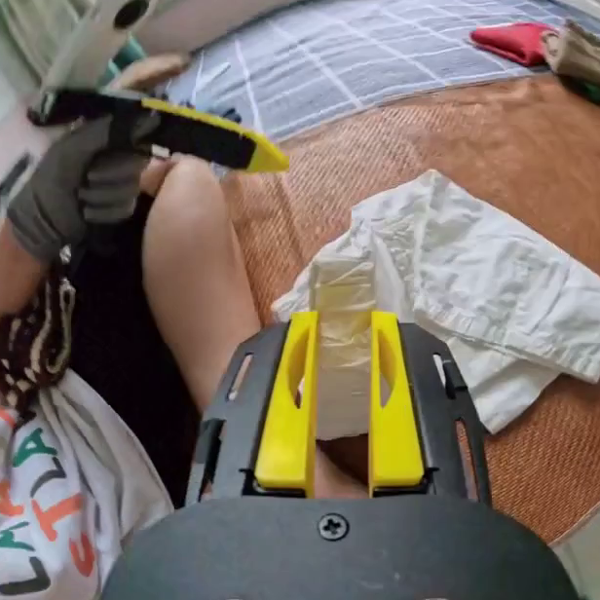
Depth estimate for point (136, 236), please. About 29.5 centimeters.
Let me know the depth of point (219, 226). About 31.5 centimeters.
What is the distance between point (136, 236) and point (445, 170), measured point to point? About 39.2 centimeters.
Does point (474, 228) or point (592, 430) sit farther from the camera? Point (474, 228).
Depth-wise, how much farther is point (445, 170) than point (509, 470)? About 15.0 centimeters.
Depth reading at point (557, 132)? About 26.9 centimeters.
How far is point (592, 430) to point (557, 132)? About 45.2 centimeters.
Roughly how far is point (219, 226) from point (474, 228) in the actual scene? About 28.6 centimeters.
